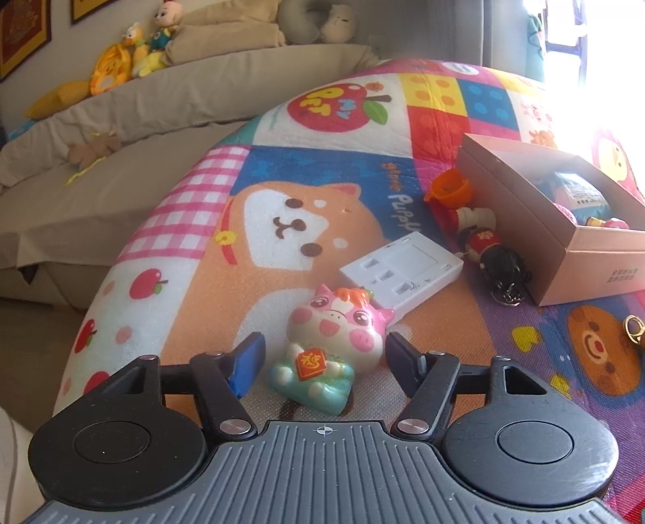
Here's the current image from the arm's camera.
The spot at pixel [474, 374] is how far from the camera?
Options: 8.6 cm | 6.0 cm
8.6 cm
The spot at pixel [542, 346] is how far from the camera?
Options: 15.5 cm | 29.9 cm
15.5 cm
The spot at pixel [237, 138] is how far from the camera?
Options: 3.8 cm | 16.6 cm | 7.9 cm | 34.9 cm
34.9 cm
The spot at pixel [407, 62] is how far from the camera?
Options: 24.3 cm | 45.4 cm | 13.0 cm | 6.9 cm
45.4 cm
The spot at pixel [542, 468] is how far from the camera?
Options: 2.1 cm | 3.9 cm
3.9 cm
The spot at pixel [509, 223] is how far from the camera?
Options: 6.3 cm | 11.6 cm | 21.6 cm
21.6 cm
